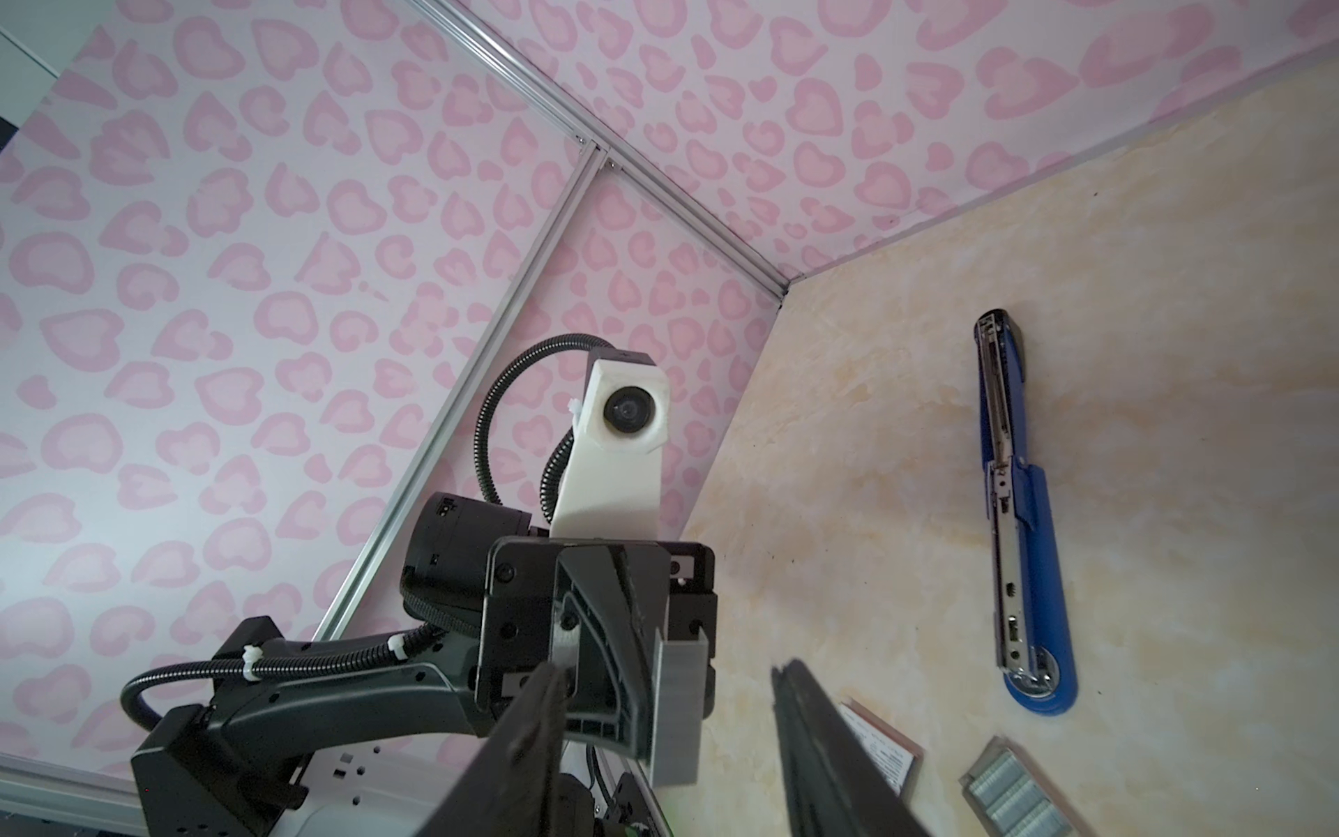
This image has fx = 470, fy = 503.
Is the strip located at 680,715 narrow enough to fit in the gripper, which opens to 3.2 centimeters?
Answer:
Yes.
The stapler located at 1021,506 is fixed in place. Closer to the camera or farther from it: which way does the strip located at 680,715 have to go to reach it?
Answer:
Farther.
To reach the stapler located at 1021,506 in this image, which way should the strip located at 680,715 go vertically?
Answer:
Up.
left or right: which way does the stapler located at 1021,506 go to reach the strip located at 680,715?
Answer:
Left.
